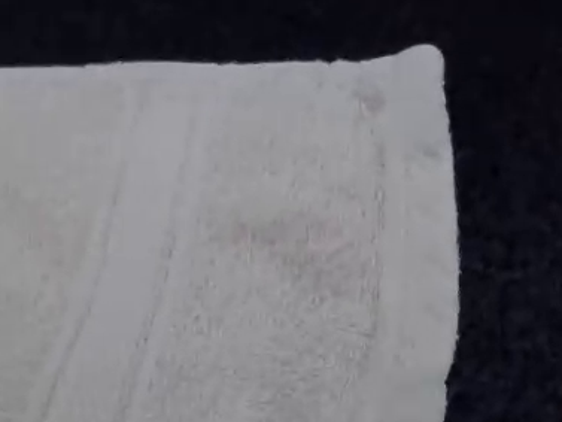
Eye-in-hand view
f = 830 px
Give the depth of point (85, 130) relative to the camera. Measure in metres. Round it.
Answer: about 0.22 m
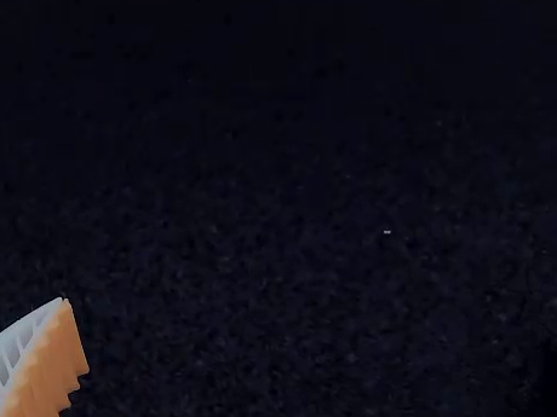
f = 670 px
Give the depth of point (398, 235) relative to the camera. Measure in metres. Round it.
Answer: about 0.22 m
